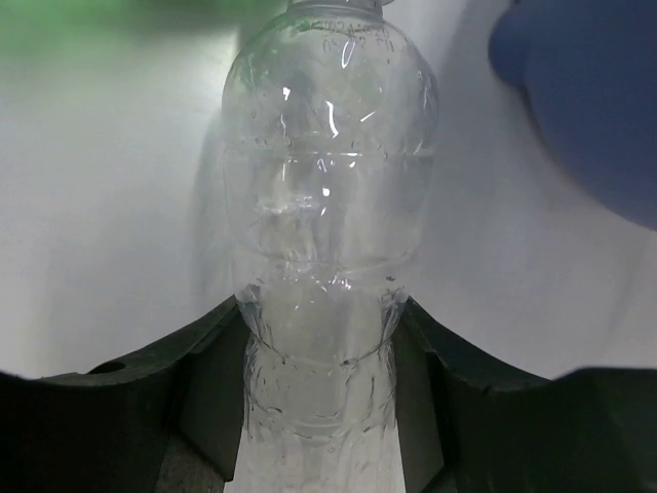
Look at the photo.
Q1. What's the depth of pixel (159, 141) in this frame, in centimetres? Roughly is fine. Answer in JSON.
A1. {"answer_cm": 15}

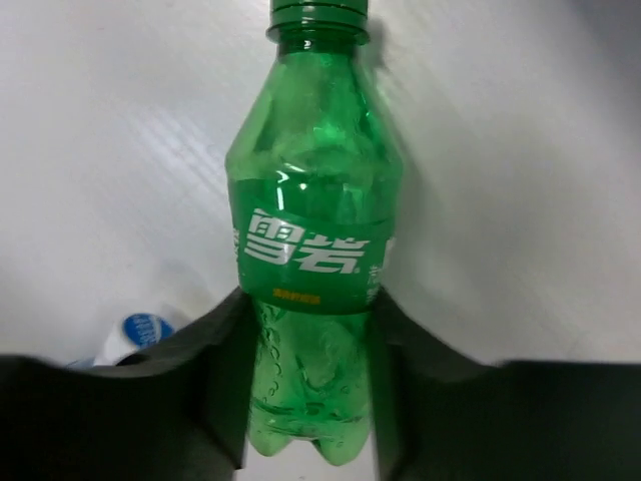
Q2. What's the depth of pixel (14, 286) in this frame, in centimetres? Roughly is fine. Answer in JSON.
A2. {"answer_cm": 21}

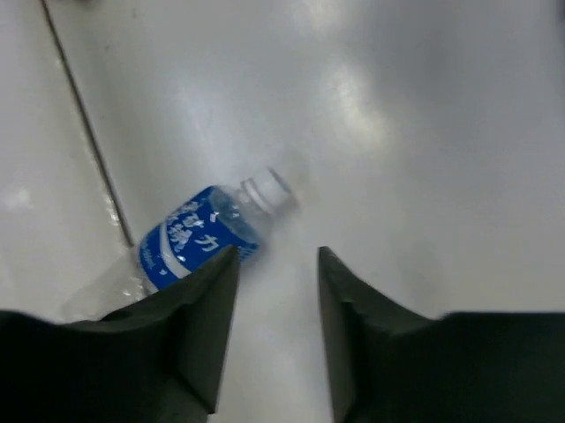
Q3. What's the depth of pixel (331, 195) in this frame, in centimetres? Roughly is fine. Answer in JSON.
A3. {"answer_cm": 27}

